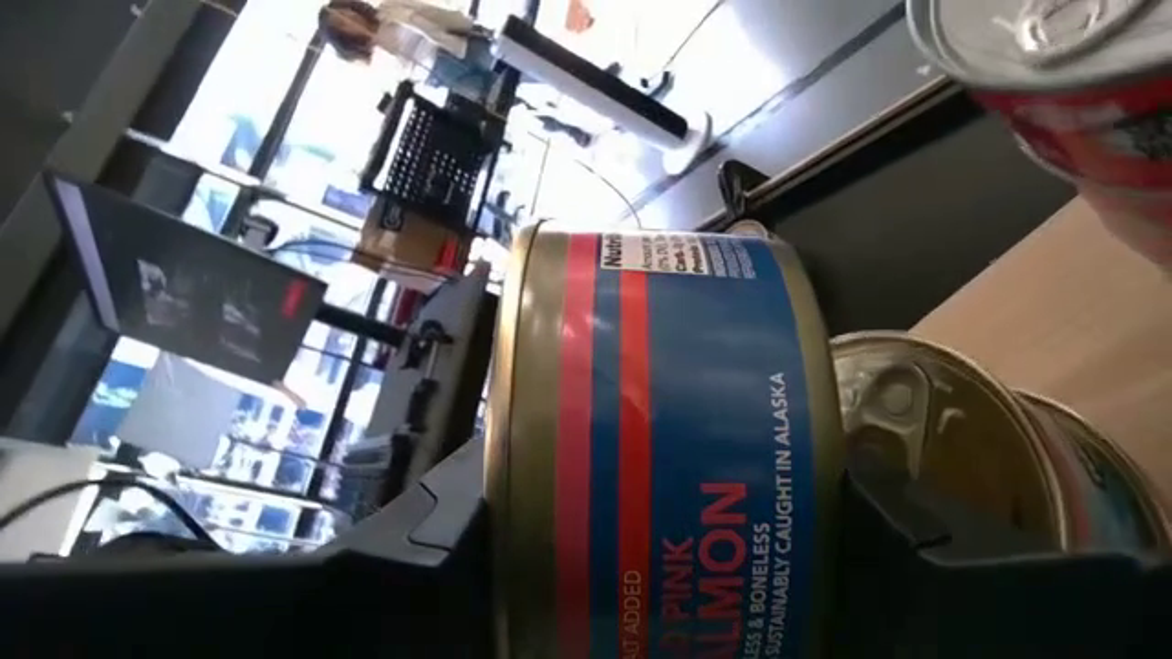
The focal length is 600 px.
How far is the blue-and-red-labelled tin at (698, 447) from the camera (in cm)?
7.8
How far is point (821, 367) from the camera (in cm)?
8.2
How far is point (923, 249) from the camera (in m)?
0.413
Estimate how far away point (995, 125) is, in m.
0.398
